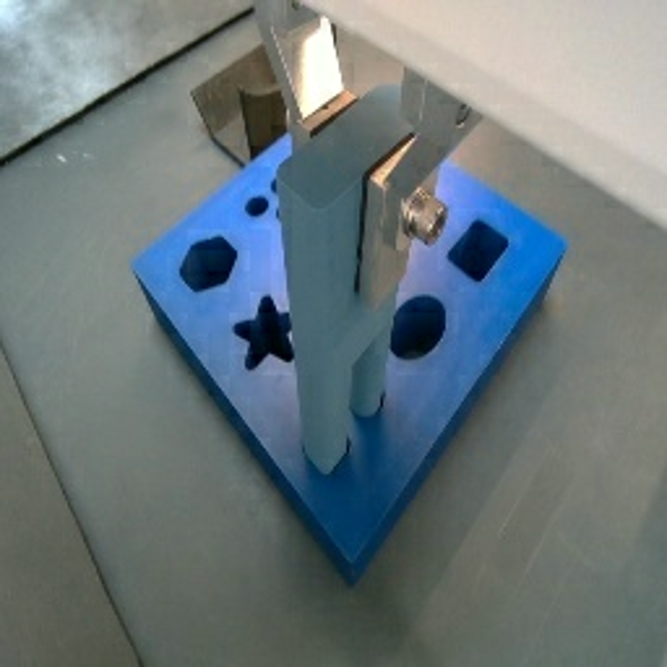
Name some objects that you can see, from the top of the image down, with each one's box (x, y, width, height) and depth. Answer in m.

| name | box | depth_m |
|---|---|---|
| brown metal bracket | [193, 47, 94, 117] | 0.457 |
| blue shape sorter board | [133, 138, 432, 446] | 0.312 |

